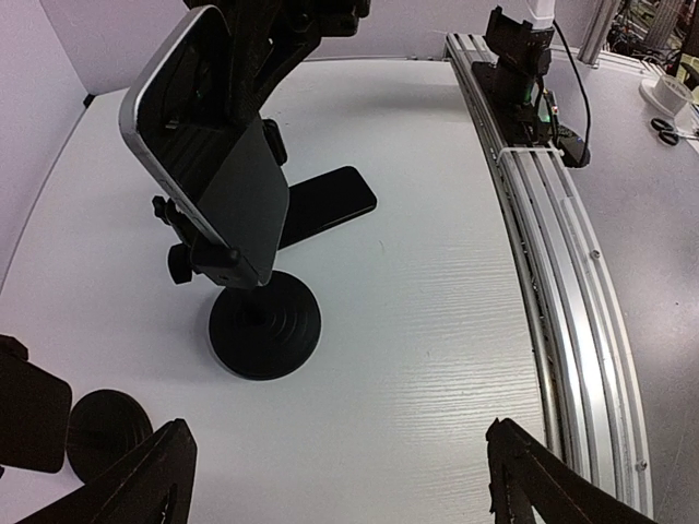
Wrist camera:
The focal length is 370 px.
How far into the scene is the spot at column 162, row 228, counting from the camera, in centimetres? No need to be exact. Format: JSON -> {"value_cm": 43}
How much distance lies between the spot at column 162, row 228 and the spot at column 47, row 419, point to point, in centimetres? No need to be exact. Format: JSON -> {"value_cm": 29}
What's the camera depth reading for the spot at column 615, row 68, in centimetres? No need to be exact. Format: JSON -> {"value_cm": 57}
